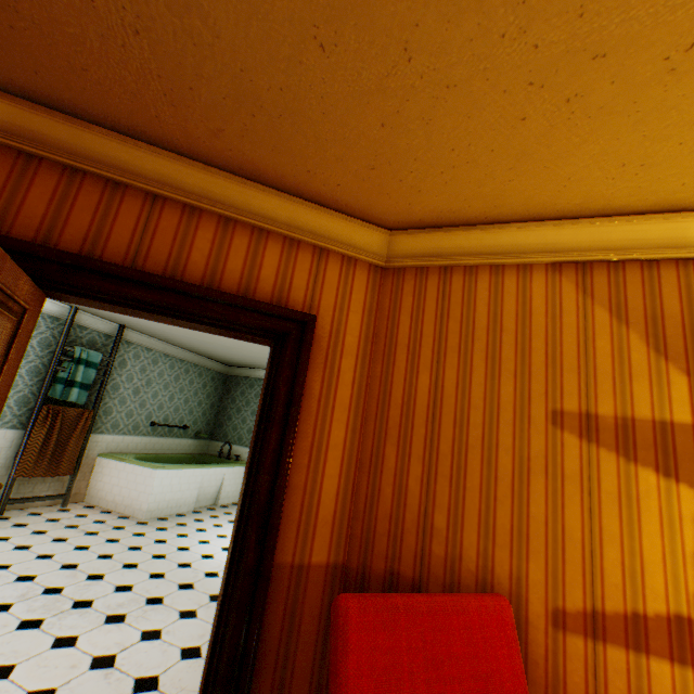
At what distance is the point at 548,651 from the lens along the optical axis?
163 centimetres

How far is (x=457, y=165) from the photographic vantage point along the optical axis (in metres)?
1.81

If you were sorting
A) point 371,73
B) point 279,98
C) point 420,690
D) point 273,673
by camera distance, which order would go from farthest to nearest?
1. point 273,673
2. point 279,98
3. point 371,73
4. point 420,690

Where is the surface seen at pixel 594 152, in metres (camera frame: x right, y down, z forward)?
(1.16, -0.91, 1.62)

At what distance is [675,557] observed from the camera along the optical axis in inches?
62.4

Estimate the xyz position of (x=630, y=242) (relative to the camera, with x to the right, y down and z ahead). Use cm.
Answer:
(162, -60, 198)

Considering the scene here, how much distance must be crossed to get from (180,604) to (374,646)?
9.86ft

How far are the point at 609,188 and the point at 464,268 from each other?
83 cm

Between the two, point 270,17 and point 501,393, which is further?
point 501,393

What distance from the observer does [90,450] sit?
20.6 ft

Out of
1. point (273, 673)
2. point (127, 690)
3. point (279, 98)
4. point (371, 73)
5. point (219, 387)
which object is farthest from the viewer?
point (219, 387)

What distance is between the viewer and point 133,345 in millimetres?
6961

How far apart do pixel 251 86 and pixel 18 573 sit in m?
4.84

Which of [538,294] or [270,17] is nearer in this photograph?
[270,17]

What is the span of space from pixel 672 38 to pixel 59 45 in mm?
2374

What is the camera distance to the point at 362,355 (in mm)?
2307

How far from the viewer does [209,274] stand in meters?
2.06

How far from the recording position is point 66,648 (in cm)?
252

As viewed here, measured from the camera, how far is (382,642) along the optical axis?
129 cm

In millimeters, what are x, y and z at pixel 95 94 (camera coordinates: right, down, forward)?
(-1239, -1245, 1713)

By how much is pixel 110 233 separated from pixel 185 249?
0.39 metres

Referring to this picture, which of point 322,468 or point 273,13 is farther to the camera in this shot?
point 322,468

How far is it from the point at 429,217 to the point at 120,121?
1.82 m
